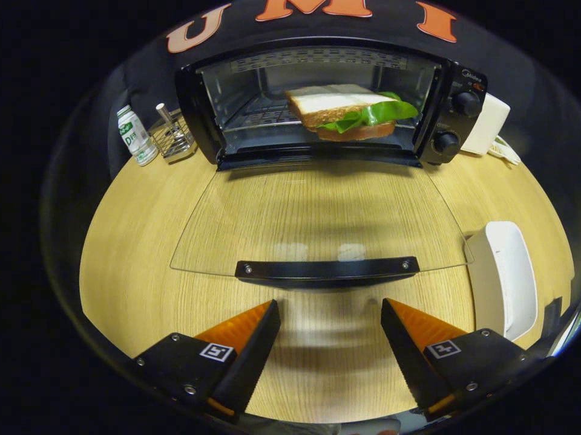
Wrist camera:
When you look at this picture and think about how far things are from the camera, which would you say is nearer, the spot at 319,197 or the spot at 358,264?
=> spot at 358,264
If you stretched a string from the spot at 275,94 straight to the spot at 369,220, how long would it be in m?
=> 0.316
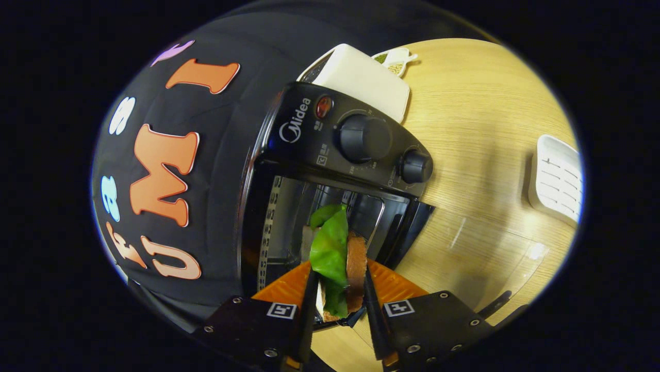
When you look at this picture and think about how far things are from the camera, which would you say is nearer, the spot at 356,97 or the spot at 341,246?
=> spot at 341,246
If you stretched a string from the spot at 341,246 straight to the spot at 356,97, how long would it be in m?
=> 0.193
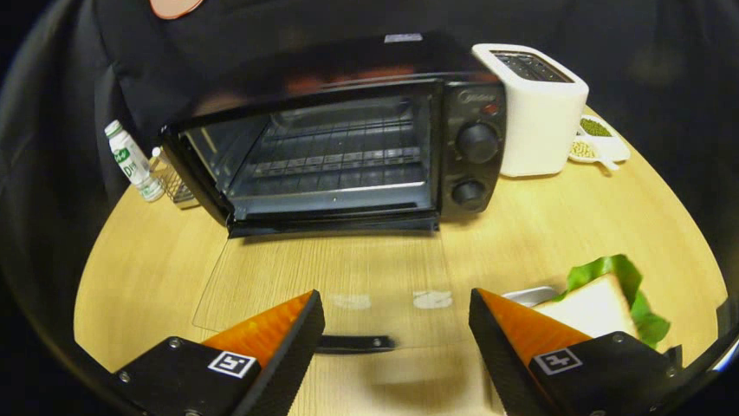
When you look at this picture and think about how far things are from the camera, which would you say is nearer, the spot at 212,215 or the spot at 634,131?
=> spot at 212,215
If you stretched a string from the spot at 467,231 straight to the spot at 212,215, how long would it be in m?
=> 0.311
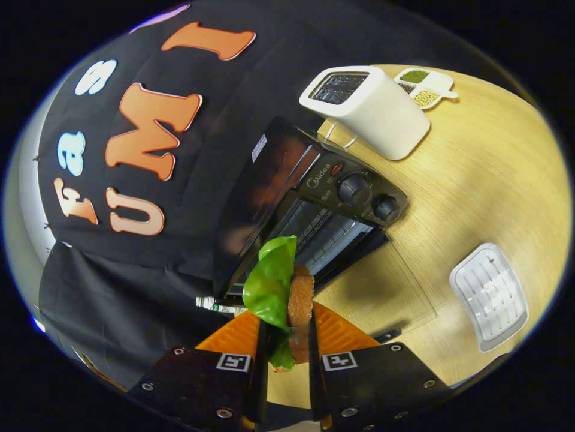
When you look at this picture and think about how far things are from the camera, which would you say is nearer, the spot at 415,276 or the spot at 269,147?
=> spot at 415,276
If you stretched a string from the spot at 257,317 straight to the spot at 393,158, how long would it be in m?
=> 0.329
